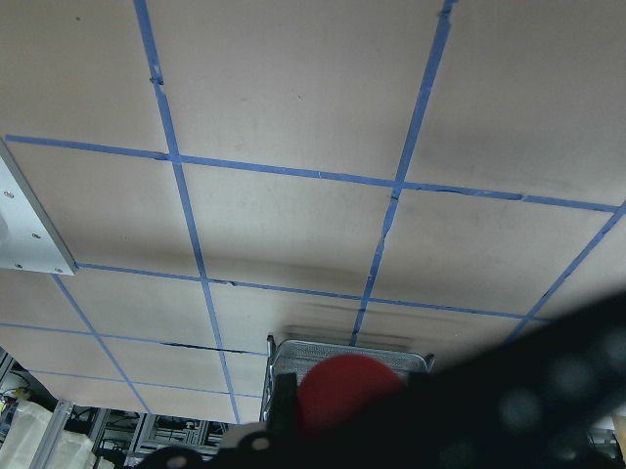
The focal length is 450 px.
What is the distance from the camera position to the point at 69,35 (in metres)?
0.384

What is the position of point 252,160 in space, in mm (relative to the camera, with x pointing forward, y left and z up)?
(475, 66, 79)

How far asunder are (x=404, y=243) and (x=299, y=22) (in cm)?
29.4

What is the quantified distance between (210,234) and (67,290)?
1.058 feet

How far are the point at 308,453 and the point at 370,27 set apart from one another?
13.21 inches

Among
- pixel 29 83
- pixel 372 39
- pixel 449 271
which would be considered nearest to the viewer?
pixel 372 39

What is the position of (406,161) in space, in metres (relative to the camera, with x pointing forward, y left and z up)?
(0.456, -0.091, 0.075)

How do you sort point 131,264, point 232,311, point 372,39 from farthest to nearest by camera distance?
point 232,311 → point 131,264 → point 372,39

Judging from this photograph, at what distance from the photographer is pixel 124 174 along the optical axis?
511mm

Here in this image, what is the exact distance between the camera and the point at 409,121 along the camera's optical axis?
1.376 feet

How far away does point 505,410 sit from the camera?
4.06 inches

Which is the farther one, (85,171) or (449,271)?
(449,271)

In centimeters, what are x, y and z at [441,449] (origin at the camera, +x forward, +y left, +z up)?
(8.2, -2.3, -3.9)

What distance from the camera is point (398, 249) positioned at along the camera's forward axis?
567 mm

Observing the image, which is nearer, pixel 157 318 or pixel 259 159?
pixel 259 159

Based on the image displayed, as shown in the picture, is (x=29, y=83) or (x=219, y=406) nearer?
(x=29, y=83)

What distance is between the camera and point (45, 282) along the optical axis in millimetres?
721

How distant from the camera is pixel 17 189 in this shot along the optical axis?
530 millimetres

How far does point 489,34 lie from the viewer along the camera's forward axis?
0.349m

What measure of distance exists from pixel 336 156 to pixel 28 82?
0.301 m

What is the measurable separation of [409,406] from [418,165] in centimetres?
37.4

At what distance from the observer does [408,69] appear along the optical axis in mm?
379

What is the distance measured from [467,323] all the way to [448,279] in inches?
4.94
